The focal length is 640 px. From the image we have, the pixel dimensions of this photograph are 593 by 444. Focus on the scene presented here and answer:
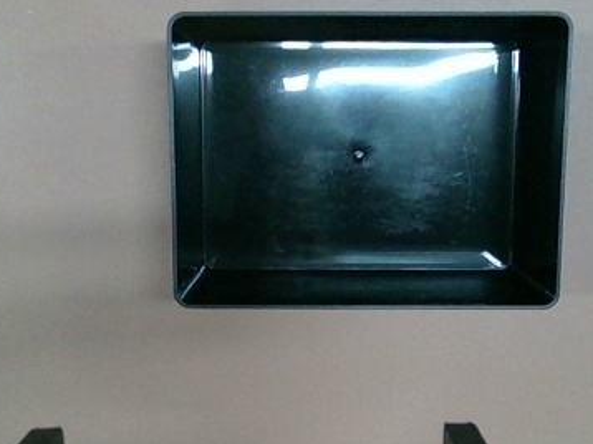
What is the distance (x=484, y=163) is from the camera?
61.4 centimetres

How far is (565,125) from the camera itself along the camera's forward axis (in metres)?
0.524

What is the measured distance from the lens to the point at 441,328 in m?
0.641

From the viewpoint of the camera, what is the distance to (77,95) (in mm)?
612

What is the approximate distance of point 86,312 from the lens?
0.646 m

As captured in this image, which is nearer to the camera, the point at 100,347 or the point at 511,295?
the point at 511,295

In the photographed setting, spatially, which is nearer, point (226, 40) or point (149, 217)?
point (226, 40)

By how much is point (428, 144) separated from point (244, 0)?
0.221 meters

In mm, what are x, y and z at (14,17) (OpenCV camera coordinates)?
(-269, -195, 601)

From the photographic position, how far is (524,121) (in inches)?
23.24

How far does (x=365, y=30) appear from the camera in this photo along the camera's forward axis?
55.8 centimetres

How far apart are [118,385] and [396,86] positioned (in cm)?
40.6

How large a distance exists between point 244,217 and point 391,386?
0.226 meters

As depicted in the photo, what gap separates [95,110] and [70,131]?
32 mm

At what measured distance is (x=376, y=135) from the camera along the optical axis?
0.612m

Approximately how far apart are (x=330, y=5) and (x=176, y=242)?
0.262 meters

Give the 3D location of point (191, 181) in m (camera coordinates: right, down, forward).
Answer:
(-0.098, -0.038, 0.597)

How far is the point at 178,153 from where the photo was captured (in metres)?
0.582

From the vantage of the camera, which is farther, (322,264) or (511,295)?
(322,264)

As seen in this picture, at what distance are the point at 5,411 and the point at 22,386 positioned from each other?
0.109ft

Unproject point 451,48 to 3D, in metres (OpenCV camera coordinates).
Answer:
(0.145, -0.163, 0.596)
